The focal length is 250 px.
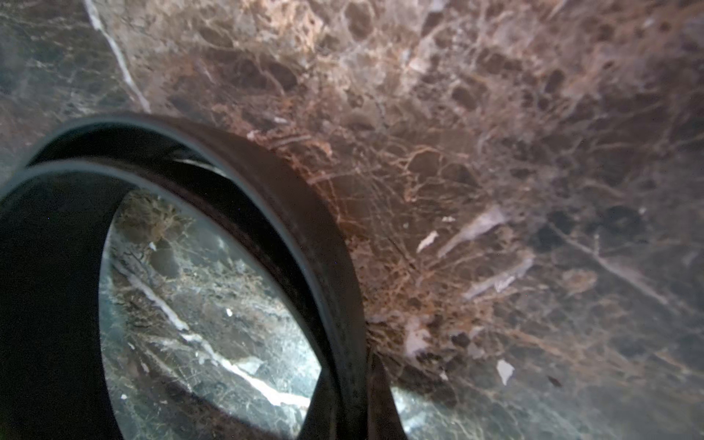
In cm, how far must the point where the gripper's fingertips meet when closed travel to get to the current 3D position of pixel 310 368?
1.9

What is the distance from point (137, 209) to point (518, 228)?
15.0cm

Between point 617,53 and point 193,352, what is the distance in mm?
182

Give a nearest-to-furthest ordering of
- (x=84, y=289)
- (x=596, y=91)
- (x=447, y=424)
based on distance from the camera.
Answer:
(x=596, y=91) → (x=447, y=424) → (x=84, y=289)

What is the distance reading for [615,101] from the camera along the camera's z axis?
2.59 inches

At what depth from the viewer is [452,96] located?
0.074 m

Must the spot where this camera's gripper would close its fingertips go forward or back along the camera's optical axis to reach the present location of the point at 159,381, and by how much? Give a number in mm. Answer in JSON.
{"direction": "forward", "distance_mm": 32}

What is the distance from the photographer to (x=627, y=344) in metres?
0.075

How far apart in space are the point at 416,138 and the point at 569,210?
0.049m

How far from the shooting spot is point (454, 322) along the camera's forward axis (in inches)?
3.39

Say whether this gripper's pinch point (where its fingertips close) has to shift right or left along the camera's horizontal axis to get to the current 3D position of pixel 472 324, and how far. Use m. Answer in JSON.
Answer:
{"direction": "right", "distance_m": 0.042}

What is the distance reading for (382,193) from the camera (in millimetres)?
84

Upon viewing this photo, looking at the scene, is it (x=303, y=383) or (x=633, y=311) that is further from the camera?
(x=303, y=383)

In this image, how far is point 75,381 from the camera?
0.123 metres

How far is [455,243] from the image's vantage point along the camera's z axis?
0.082 m

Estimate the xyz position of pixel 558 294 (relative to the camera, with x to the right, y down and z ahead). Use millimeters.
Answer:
(66, 20, 77)

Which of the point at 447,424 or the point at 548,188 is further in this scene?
the point at 447,424

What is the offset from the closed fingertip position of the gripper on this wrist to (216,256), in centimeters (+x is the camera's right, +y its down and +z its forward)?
(-5.6, -3.8, 0.9)

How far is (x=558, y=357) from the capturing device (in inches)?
3.17

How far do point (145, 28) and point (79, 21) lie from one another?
0.033 meters

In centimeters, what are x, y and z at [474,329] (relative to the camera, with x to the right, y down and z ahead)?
(4.3, 3.3, 8.5)

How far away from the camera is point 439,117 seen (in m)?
0.076

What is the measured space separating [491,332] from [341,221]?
6.3 cm

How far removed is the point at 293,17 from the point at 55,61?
0.109 m

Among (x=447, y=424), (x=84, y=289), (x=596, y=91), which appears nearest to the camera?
(x=596, y=91)

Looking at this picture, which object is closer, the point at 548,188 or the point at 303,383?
the point at 548,188

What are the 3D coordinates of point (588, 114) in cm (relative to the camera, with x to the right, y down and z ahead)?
(6.6, -2.8, 6.8)
